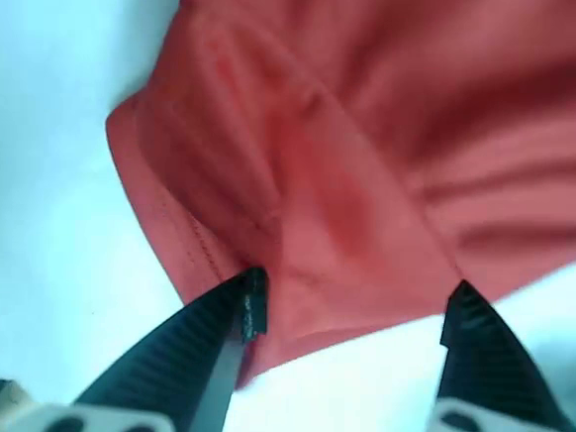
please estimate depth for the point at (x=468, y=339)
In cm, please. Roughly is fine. 10 centimeters.
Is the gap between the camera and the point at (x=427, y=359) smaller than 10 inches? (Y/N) Y.
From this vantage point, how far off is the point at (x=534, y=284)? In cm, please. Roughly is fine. 17 centimeters.
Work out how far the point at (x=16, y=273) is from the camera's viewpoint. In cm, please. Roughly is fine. 15 centimeters.
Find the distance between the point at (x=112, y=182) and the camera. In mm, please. 144 millimeters.
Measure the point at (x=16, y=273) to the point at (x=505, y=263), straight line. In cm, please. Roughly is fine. 17 centimeters.
